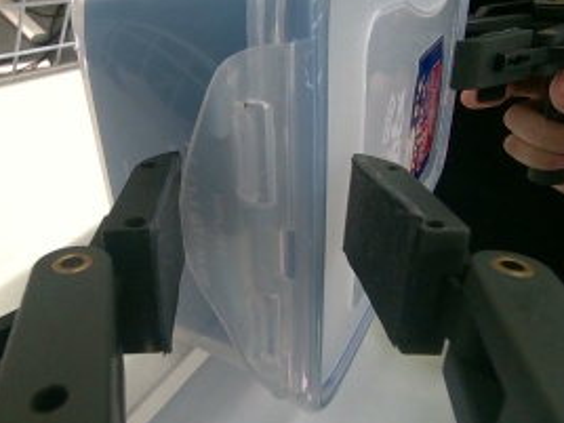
<question>the depth at the point at 209,207?
A) 9.2 cm B) 14.1 cm C) 3.9 cm D) 6.0 cm</question>
<answer>B)</answer>
<question>Work out whether the point at 70,375 or the point at 482,394 is the more distant one.
A) the point at 482,394 B) the point at 70,375</question>
<answer>A)</answer>
<question>Pick the nearer of the point at 274,331 and the point at 203,163.
A) the point at 203,163 B) the point at 274,331</question>
<answer>A)</answer>
<question>what is distance of the point at 106,53 to the camera
A) 31.5 cm B) 148.6 cm C) 68.5 cm D) 14.5 cm</question>
<answer>D)</answer>
<question>Depth to the point at 160,323, please.
A) 4.6 cm B) 1.3 cm C) 8.7 cm D) 2.5 cm</question>
<answer>C)</answer>
